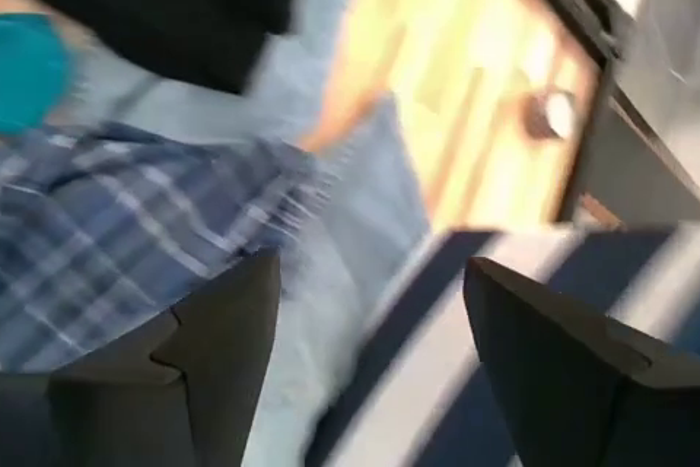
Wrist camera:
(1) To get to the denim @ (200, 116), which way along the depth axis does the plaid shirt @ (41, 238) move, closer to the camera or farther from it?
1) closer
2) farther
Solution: 2)
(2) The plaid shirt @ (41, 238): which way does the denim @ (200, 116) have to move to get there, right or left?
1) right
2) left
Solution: 2)
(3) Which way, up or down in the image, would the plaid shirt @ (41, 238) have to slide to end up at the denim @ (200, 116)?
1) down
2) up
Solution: 2)
